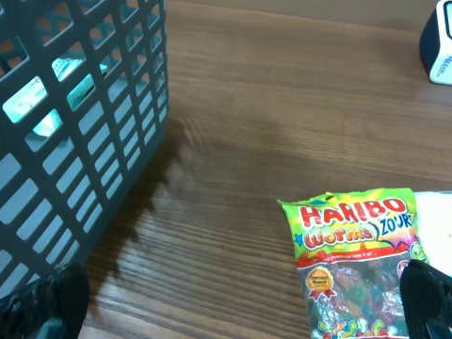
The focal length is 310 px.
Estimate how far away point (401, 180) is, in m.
0.378
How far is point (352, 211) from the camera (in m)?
0.299
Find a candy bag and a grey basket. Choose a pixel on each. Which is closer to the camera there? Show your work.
Candy bag: at (357, 246), depth ~ 28.2 cm
Grey basket: at (2, 40), depth ~ 13.3 cm
Comparison: 13.3 < 28.2
Closer to the camera: grey basket
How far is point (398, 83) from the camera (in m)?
0.500
